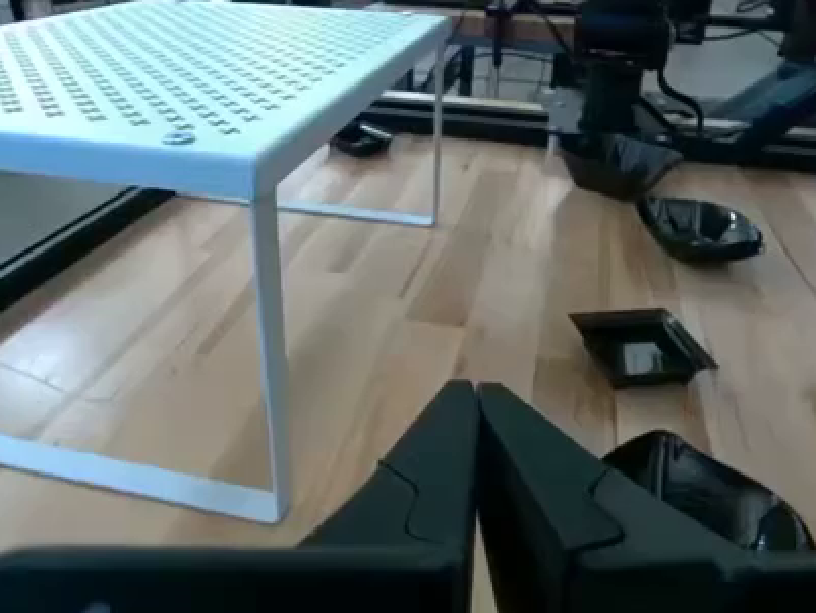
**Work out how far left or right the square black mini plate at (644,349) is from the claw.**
0.111 metres to the right

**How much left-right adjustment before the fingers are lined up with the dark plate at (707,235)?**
0.199 metres to the right

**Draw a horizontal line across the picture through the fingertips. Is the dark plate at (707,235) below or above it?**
above

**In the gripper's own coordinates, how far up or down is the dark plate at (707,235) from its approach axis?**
0.063 metres down

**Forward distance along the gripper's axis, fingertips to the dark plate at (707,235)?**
0.380 metres

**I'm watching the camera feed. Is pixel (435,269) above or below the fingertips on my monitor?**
above

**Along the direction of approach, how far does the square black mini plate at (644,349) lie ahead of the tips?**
0.238 metres

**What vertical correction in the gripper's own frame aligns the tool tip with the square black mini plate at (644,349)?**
0.093 metres down

